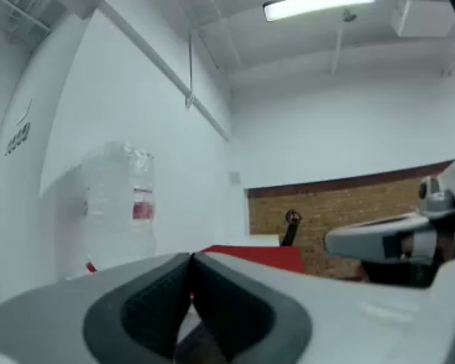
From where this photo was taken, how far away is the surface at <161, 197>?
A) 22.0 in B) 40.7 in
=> B)
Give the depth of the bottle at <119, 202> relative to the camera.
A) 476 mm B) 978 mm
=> A)
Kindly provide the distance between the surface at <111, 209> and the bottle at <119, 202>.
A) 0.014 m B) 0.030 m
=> B)
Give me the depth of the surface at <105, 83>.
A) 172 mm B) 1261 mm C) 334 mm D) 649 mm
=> D)
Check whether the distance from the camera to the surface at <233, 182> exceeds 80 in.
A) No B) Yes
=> B)
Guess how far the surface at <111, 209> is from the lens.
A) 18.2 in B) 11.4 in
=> A)
